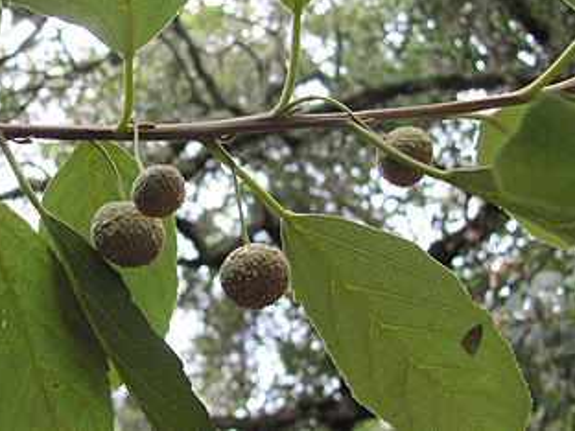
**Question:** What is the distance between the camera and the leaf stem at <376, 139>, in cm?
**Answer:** 27.0 centimeters

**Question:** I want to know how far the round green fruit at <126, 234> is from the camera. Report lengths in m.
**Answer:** 0.284 meters

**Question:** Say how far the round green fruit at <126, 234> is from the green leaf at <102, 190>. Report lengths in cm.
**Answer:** 5.2 centimeters

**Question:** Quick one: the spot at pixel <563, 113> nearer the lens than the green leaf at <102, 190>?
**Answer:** yes

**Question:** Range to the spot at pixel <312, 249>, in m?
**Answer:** 0.298 meters

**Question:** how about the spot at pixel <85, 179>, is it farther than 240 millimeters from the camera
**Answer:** yes

